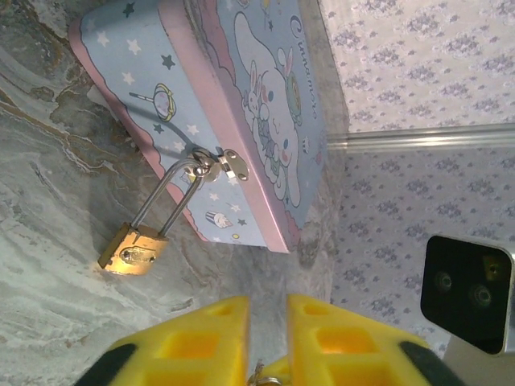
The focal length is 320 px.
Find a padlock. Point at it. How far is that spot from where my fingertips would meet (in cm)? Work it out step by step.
Where the fingertips would meet: at (265, 312), depth ≈ 9.3 cm
Padlock: at (138, 244), depth ≈ 16.7 cm
Forward = object depth − fingertip depth = 16.7 − 9.3 = 7.4 cm
Right of the fingertips ≈ -6.6 cm
Down from the fingertips ≈ -0.8 cm
Straight-line distance = √(forward² + right² + down²) = √(7.4² + (-6.6)² + (-0.8)²) = 9.9 cm
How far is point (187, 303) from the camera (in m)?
0.23
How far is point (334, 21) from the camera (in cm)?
57.1
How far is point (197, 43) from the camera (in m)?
0.12
